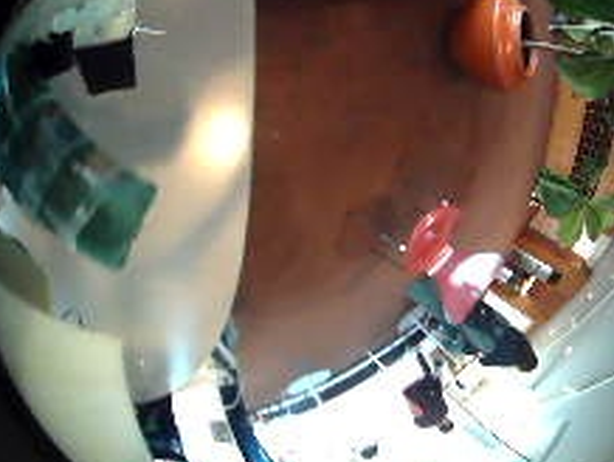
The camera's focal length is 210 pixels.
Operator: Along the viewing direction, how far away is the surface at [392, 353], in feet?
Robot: 9.4
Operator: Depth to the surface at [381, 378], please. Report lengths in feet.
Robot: 8.7
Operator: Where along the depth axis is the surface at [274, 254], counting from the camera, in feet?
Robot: 3.9
